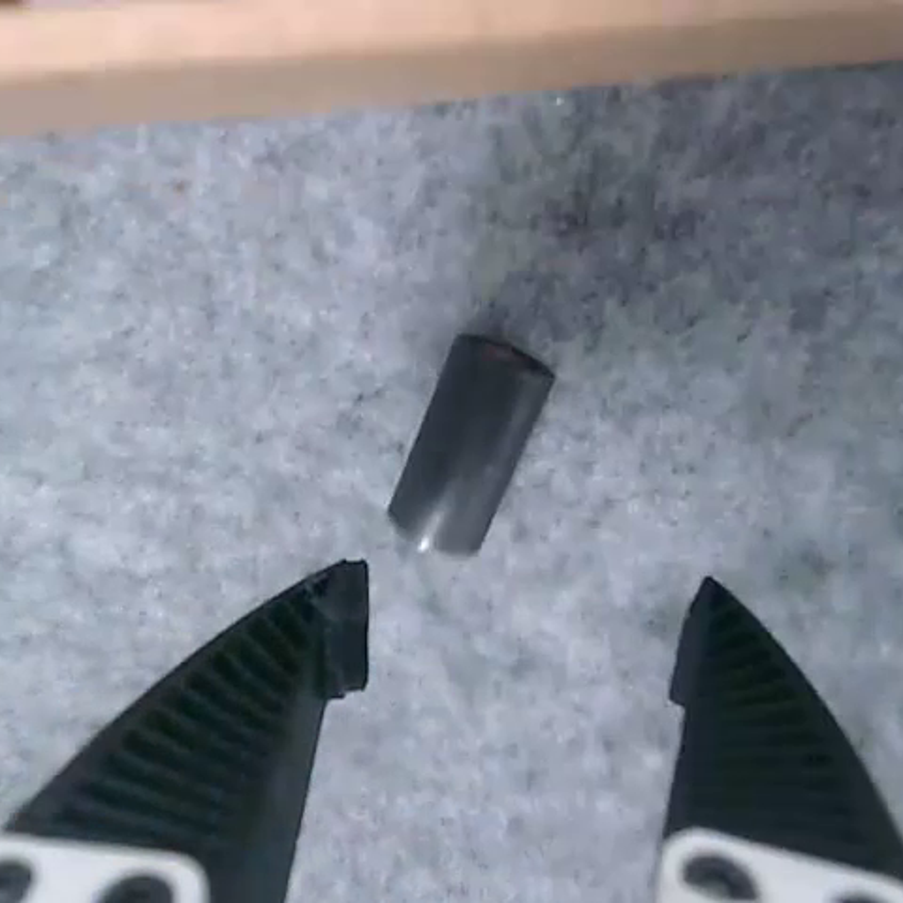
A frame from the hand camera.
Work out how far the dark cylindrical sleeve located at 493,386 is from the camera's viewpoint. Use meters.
About 0.137 meters.
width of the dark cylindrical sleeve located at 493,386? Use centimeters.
About 1.8 centimeters.
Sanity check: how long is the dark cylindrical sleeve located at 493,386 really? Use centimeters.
About 3.8 centimeters.
